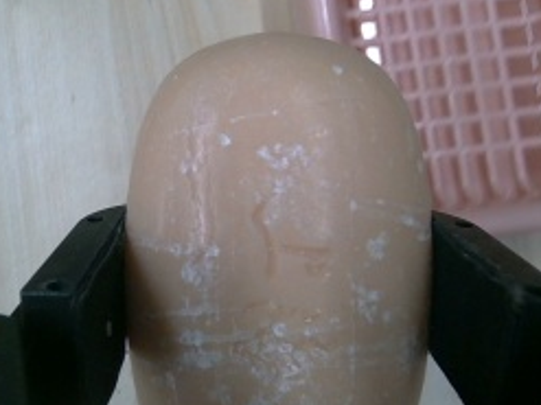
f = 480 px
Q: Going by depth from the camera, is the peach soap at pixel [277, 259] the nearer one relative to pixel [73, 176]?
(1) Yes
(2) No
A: 1
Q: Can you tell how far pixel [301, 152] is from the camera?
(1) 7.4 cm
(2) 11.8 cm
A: 1
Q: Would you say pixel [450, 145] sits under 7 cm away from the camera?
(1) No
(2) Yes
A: 1
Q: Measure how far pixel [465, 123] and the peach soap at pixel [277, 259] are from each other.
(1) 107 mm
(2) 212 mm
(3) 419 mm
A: 1
